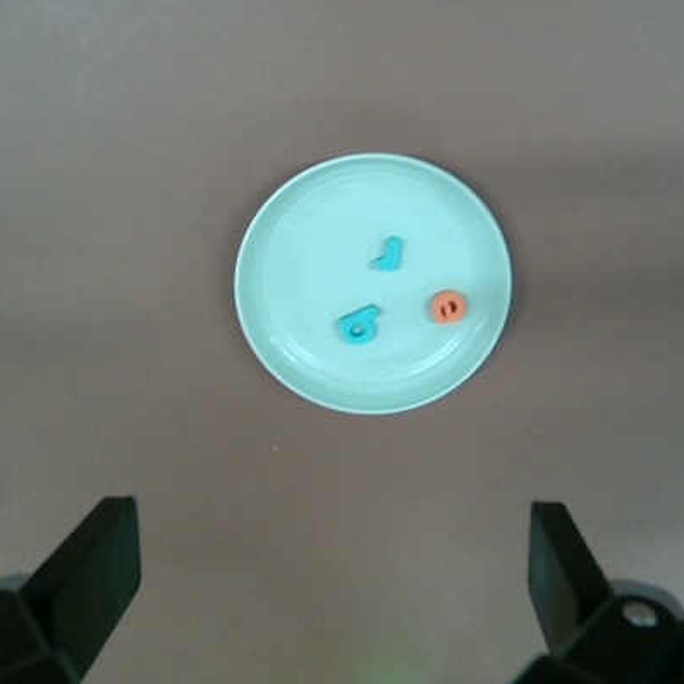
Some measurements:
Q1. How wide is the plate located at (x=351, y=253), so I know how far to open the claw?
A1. That'd be about 20.1 cm.

